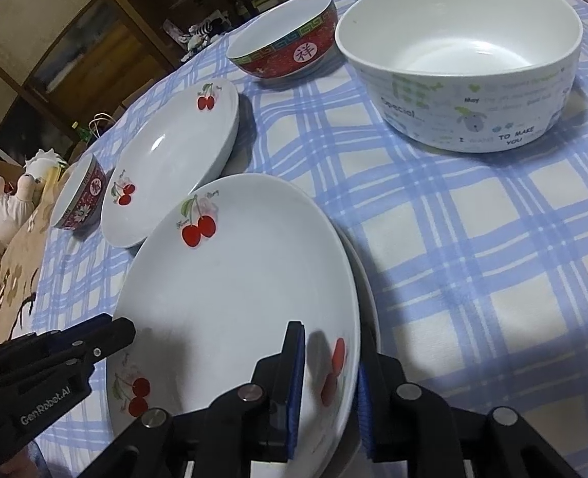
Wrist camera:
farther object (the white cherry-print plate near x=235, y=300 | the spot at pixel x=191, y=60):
the spot at pixel x=191, y=60
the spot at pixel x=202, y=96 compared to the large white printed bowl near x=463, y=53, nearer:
the large white printed bowl near x=463, y=53
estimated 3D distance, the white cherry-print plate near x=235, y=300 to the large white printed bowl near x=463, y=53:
24.1 cm
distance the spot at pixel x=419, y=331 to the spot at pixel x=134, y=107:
55.3 cm
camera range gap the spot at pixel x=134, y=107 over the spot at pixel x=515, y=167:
33.5 cm
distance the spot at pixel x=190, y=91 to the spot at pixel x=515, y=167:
31.6 cm
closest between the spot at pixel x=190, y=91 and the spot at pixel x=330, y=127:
the spot at pixel x=330, y=127
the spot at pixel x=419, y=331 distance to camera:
12.9 cm
